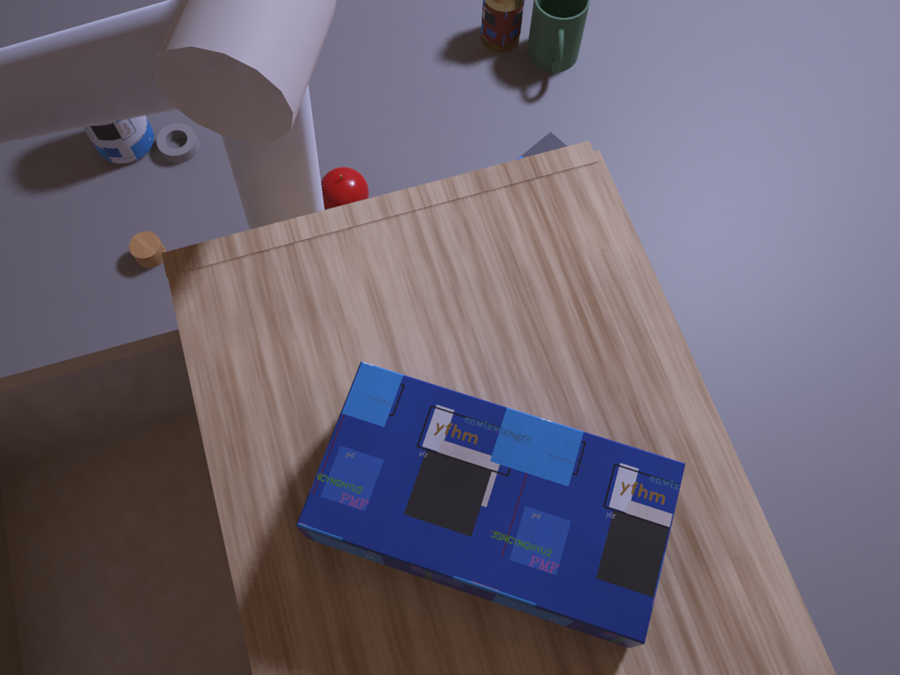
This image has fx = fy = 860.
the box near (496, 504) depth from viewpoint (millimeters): 372
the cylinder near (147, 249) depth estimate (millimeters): 1165
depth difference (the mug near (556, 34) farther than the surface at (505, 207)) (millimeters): 778
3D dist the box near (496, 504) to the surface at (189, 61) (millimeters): 244
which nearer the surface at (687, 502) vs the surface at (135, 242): surface at (687, 502)
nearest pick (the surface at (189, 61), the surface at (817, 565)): surface at (189, 61)
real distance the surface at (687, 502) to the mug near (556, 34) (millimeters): 985
